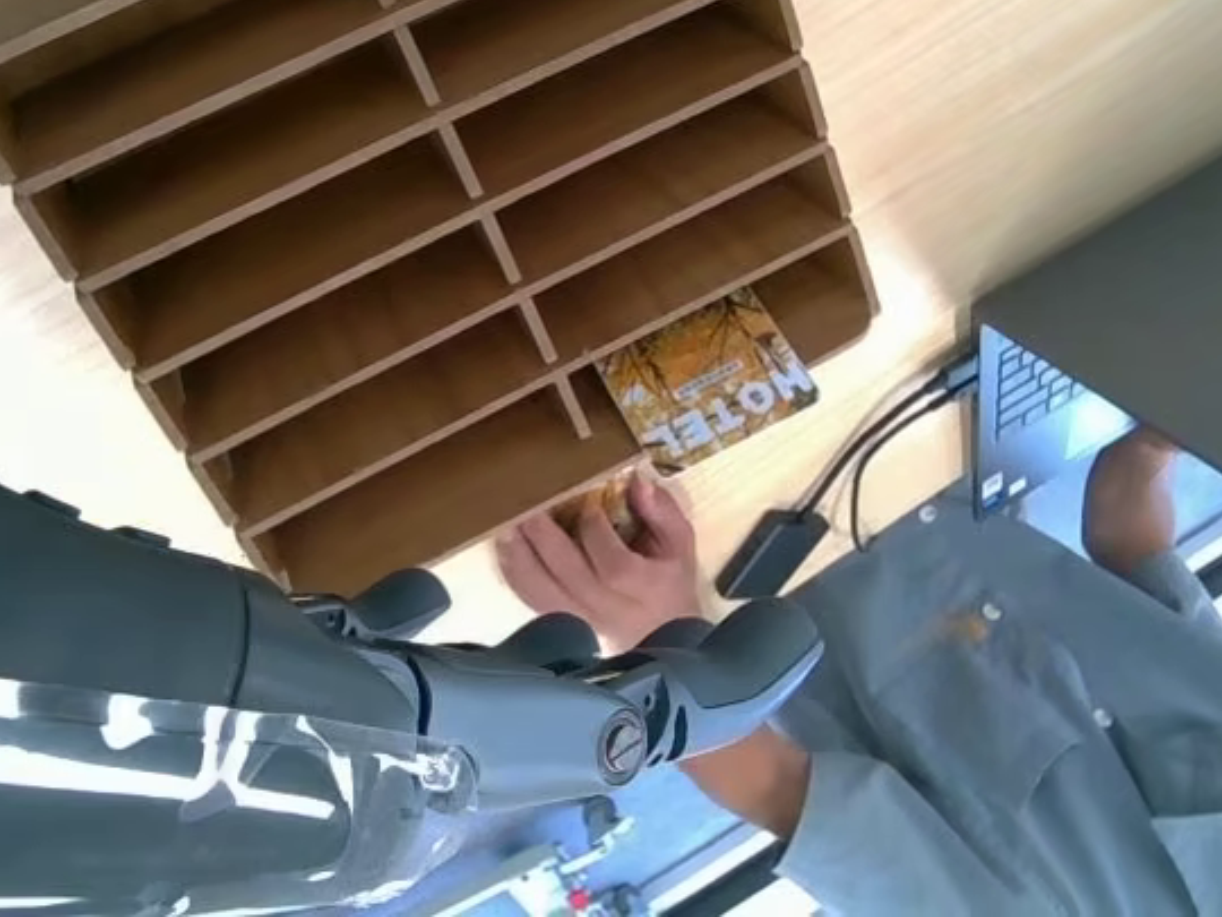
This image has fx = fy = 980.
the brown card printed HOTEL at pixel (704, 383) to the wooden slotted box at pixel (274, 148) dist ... 5.5 inches
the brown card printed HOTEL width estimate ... 2.2 inches
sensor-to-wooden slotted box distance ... 10.3 inches
